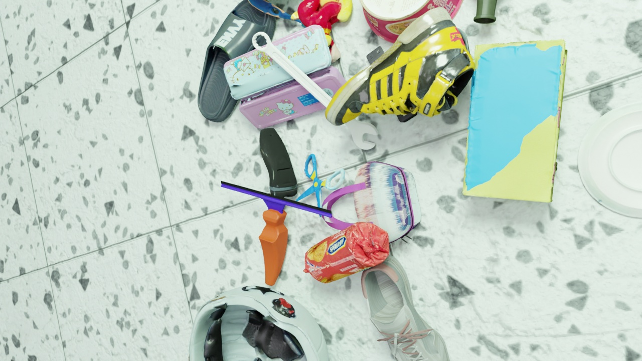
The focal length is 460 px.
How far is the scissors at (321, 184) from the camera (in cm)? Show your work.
Edges: (313, 153), (299, 201)
True size across the view ≈ 9.0 cm
Size in the image = √((313 - 299)² + (201 - 153)²) = 50 px
Distance = focal length × true size / size in the image = 460 × 9.0 / 50 = 82.8 cm
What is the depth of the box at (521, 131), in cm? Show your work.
Edges: (521, 42), (508, 199)
True size across the view ≈ 22.5 cm
Size in the image = √((521 - 508)² + (199 - 42)²) = 158 px
Distance = focal length × true size / size in the image = 460 × 22.5 / 158 = 65.5 cm
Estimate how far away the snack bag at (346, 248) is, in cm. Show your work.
Edges: (303, 269), (388, 237)
True size across the view ≈ 15.1 cm
Size in the image = √((388 - 303)² + (269 - 237)²) = 91 px
Distance = focal length × true size / size in the image = 460 × 15.1 / 91 = 76.3 cm
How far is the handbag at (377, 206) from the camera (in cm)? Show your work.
Edges: (322, 203), (419, 203)
True size across the view ≈ 16.6 cm
Size in the image = 419 - 322 = 97 px
Distance = focal length × true size / size in the image = 460 × 16.6 / 97 = 78.7 cm
